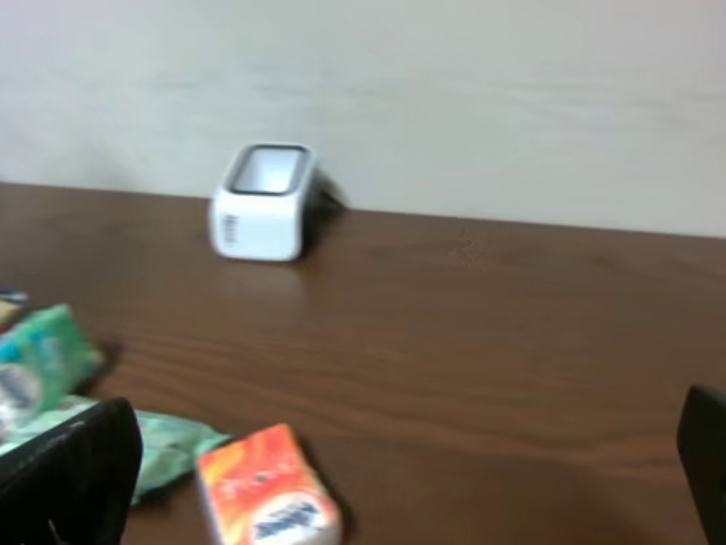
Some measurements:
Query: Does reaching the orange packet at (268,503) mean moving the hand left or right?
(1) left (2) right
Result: 1
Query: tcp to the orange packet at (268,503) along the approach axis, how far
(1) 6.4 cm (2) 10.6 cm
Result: 2
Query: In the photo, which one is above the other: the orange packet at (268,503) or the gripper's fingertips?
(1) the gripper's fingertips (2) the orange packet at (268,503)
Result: 1
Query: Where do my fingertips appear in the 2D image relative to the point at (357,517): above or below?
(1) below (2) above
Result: 2
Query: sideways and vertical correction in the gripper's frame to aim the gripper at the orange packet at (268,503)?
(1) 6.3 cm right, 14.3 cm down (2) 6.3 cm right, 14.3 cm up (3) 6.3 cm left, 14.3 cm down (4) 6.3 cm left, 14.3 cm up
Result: 3
